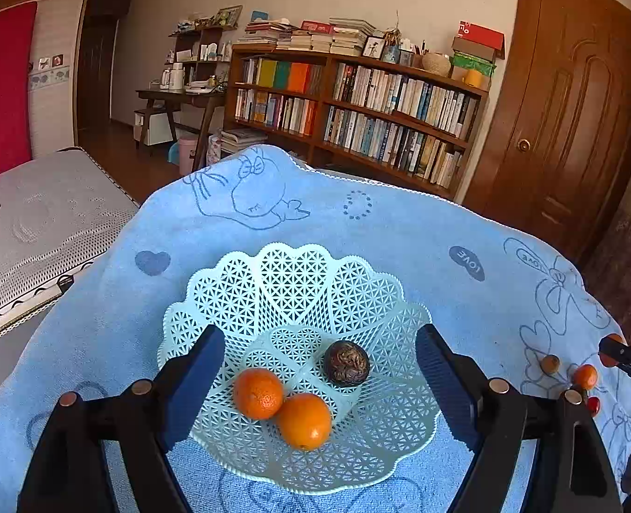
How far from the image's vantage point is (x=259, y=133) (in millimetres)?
1900

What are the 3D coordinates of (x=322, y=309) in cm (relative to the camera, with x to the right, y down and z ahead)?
(0.7, 5.2, 28.0)

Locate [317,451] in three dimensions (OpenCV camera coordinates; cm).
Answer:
(0.1, 13.7, 16.7)

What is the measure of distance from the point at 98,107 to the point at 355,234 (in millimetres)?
5637

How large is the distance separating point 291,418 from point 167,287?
0.15 m

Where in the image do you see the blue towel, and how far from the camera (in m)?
(414,237), 0.442 m

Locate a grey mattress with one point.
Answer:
[27, 232]

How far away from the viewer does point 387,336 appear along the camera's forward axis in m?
0.25

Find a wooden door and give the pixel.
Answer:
(567,102)

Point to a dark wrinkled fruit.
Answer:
(347, 363)

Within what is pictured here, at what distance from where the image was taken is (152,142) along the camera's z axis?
2.49m

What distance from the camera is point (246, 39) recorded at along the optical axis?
1465 mm

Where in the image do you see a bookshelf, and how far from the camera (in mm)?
(353, 102), 1368 mm

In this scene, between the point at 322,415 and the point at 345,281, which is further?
the point at 345,281

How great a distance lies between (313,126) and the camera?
1518 millimetres

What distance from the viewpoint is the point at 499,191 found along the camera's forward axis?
1257 millimetres

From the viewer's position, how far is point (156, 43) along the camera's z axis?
2.37 m

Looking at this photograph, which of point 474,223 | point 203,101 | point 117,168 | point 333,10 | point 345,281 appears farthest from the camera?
point 117,168

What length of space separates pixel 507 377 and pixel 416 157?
1260 millimetres

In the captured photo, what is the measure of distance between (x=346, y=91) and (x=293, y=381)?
5.003 ft

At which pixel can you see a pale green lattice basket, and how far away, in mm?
[293, 274], 280 mm

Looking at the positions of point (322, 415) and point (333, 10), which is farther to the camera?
point (333, 10)

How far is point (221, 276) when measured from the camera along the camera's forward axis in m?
0.24
